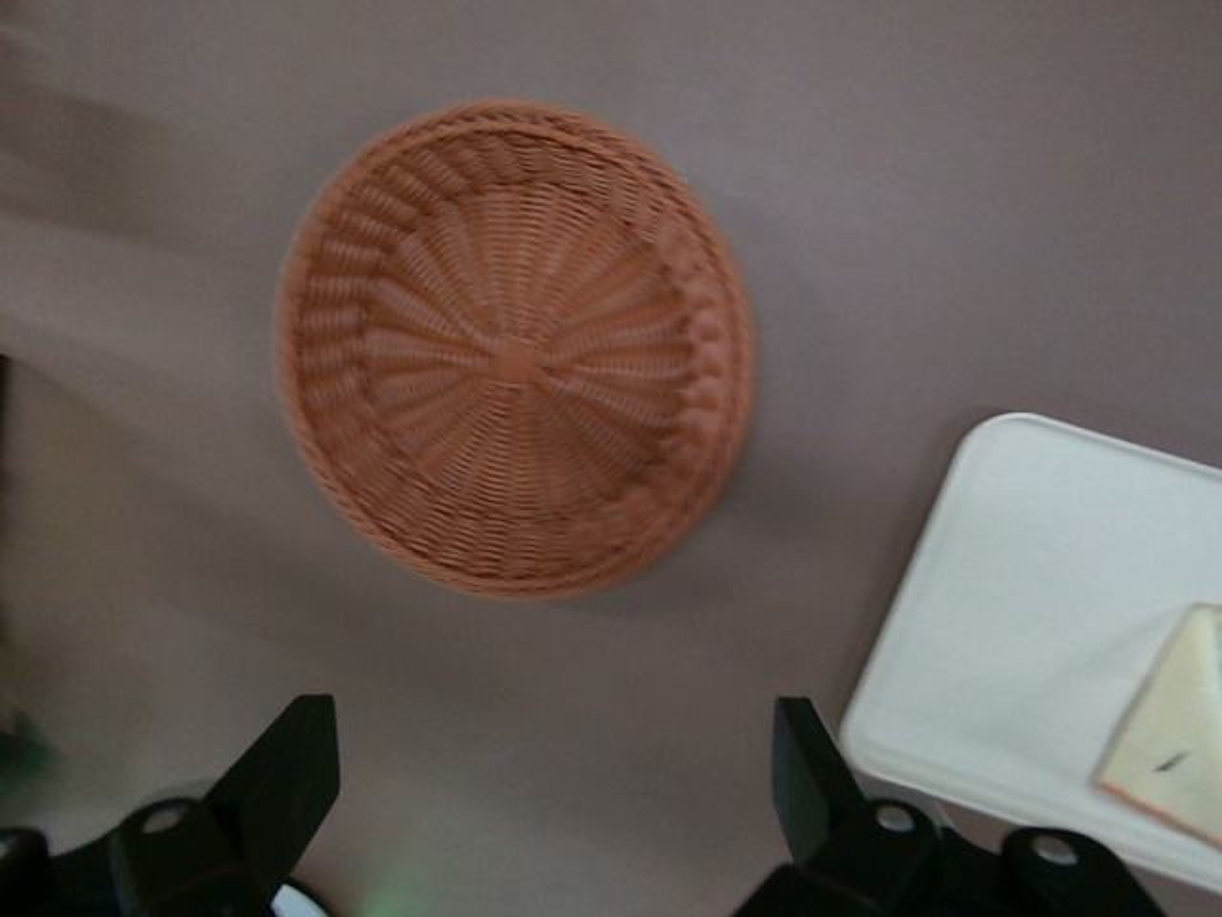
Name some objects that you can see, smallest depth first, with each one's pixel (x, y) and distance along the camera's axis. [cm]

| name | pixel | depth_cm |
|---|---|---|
| white plastic tray | [1053, 564] | 46.5 |
| brown wicker basket | [516, 346] | 47.4 |
| cheese wedge | [1163, 759] | 47.8 |

